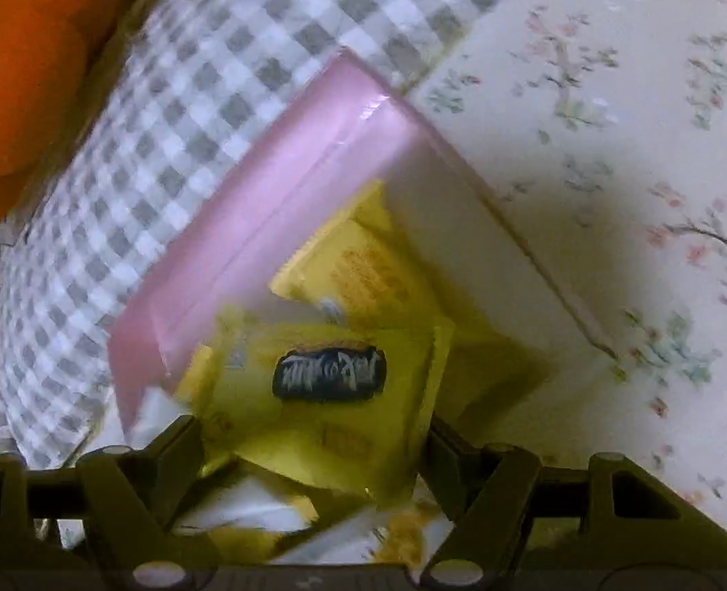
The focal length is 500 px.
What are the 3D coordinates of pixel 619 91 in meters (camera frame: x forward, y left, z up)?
(0.197, -0.120, 0.093)

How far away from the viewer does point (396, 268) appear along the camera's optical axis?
19.3 centimetres

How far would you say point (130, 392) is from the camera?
0.31 m

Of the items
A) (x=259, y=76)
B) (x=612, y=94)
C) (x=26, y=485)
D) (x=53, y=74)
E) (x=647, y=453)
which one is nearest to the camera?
(x=26, y=485)

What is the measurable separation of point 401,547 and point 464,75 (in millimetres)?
235

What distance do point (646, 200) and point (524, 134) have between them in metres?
0.07

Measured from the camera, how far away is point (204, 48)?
278 mm

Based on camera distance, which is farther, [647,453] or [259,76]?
[259,76]

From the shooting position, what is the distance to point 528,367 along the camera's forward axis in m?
0.20

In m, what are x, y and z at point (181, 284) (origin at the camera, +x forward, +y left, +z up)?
(0.320, 0.120, 0.007)

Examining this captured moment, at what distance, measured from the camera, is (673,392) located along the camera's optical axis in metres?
0.16

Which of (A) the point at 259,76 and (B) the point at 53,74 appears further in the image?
(B) the point at 53,74

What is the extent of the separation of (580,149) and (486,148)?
4.7 centimetres

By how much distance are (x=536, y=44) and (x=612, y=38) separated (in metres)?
0.04

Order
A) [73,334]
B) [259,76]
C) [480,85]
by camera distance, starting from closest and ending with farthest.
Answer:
[480,85], [259,76], [73,334]

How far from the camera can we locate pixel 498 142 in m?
0.23

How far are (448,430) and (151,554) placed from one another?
8.0cm

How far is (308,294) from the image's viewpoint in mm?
214

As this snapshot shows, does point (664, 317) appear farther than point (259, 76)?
No

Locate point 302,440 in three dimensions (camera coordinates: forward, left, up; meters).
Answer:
(0.121, 0.015, -0.036)

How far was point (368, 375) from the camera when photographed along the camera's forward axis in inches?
4.88

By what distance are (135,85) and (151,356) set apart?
204 mm

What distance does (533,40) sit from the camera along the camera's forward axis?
228 mm
